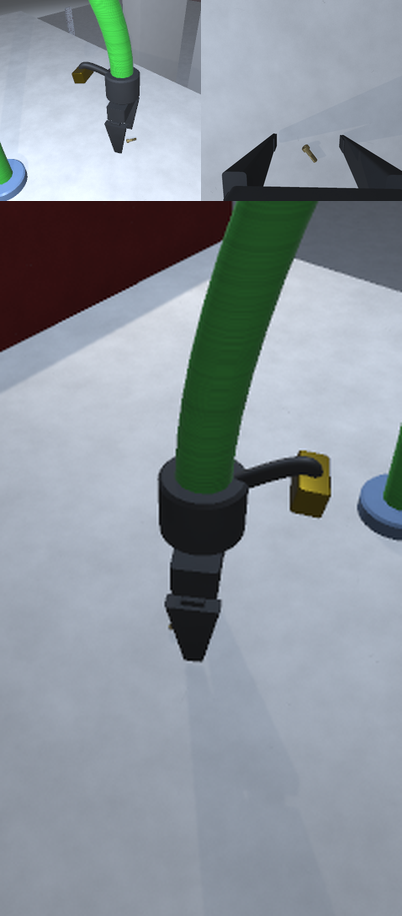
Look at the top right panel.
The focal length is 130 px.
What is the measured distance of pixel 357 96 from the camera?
159 mm

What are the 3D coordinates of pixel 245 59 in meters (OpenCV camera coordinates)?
(-0.064, -0.046, 0.152)

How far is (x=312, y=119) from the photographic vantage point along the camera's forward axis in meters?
0.164

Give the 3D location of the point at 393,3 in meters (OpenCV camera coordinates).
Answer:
(0.097, -0.102, 0.142)

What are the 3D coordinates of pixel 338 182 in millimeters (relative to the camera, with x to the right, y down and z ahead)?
(49, 108, 178)

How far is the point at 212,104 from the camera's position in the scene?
0.161 metres

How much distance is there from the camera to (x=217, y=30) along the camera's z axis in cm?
14.7

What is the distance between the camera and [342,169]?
0.175 metres

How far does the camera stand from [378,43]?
0.487 feet

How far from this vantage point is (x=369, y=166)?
0.314ft

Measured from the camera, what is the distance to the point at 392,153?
0.560 ft

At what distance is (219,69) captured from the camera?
0.154 meters
